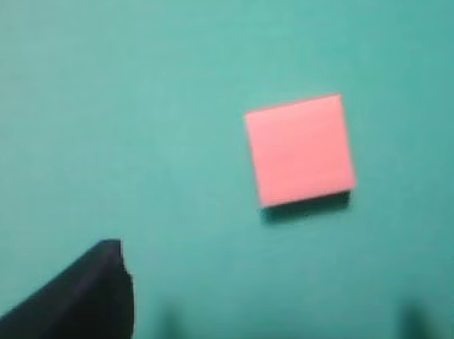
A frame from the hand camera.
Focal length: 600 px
1. How far from the camera would you say the lone cube at pixel <298, 151> is? A rough figure will do.
Approx. 18 cm
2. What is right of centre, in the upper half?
a pinkish-red block
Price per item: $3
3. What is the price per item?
$3
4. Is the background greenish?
Yes, it's green-teal.
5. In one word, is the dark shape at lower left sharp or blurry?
Blurry
6. I need the width of the lone cube at pixel <298, 151>. A rough figure will do.
Approx. 3 cm
